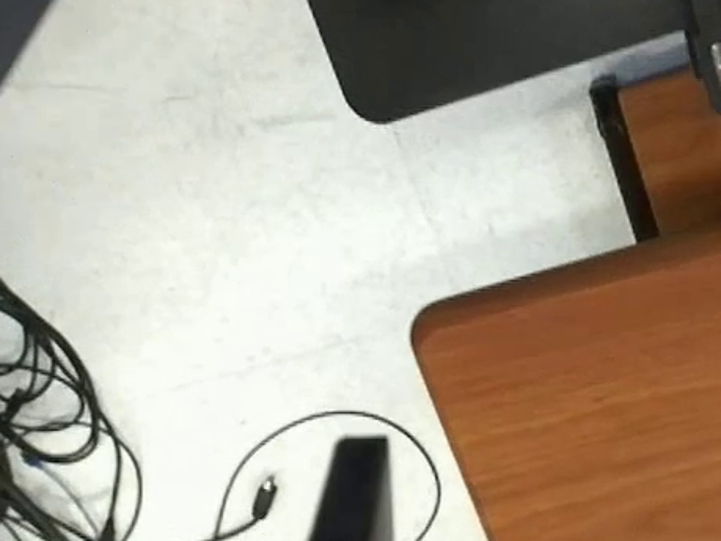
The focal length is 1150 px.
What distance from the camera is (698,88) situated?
118.4 centimetres

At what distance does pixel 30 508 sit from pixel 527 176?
2.747ft

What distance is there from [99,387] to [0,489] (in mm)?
213

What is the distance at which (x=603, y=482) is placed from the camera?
543 mm

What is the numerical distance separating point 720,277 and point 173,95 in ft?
3.36

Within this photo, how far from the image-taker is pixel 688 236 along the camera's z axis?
19.83 inches

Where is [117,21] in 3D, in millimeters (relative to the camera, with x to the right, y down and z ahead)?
(-276, -286, 1407)

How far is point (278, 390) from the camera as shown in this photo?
1539mm

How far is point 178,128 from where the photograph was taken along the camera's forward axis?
143.9cm

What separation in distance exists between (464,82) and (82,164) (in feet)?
3.40

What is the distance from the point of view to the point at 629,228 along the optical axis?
52.66 inches

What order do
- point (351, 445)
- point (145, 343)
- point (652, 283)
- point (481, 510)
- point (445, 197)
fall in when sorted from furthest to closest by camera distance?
point (145, 343) → point (445, 197) → point (481, 510) → point (652, 283) → point (351, 445)

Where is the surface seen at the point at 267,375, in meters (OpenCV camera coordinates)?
(-0.119, 0.138, 1.535)

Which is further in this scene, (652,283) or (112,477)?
(112,477)

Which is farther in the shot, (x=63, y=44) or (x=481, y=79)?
(x=63, y=44)

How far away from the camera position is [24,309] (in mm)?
1570

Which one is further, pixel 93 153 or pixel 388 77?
pixel 93 153

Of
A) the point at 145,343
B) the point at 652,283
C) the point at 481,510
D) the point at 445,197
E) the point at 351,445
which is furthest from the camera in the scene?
the point at 145,343

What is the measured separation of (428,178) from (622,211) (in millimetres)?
234

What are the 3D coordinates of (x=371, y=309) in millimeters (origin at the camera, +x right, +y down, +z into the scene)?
(16, 49, 1469)

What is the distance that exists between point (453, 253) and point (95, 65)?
1.560ft

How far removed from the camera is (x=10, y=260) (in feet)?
5.07

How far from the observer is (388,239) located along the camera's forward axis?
56.18 inches
